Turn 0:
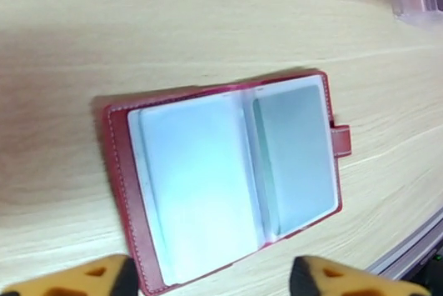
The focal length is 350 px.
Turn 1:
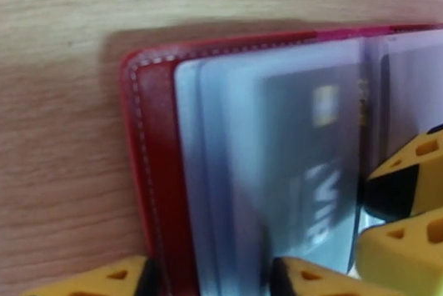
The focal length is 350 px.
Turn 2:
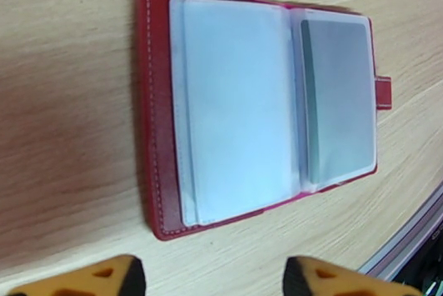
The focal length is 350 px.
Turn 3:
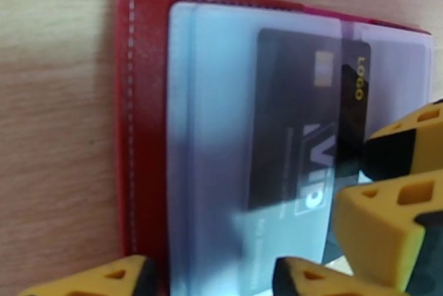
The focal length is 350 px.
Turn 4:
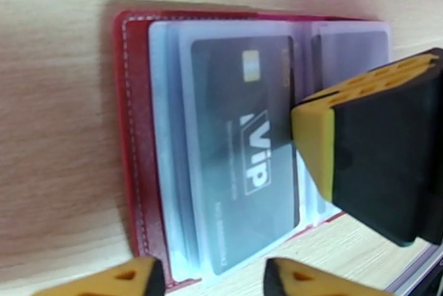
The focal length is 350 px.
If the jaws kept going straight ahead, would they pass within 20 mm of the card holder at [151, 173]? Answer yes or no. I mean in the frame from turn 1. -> No.
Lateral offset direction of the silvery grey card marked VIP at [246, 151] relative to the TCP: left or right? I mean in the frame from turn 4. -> Right.
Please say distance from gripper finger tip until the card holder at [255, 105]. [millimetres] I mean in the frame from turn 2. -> Approximately 79 mm.
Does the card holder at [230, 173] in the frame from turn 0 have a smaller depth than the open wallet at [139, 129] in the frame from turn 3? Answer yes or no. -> No.
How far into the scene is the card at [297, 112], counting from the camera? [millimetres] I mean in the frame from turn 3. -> Approximately 103 mm.
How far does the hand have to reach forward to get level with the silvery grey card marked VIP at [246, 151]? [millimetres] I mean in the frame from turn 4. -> Approximately 48 mm.
